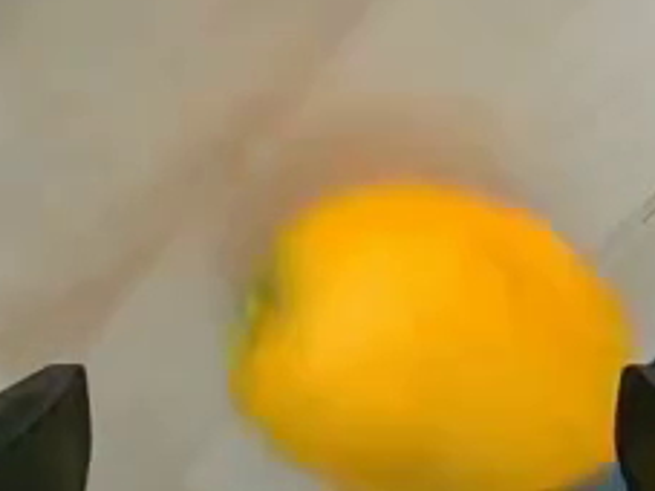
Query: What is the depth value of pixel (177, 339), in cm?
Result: 19.4 centimeters
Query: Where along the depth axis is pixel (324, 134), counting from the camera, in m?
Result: 0.176 meters
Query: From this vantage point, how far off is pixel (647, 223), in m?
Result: 0.227 meters
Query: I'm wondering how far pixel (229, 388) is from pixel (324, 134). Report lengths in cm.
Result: 6.6 centimeters
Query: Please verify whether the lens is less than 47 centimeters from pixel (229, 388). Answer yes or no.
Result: Yes
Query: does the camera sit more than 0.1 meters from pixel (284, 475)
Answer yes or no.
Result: Yes
